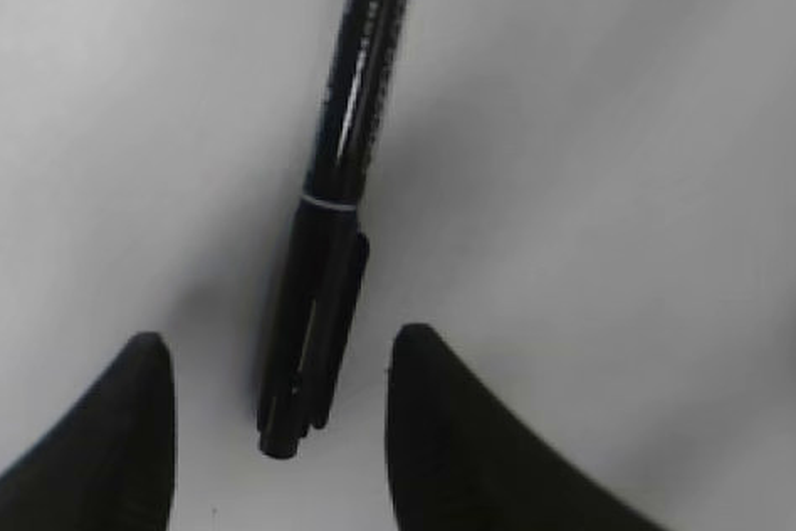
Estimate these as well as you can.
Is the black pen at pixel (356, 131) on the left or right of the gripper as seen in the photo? right
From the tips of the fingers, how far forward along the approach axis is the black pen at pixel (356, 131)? 0.8 in
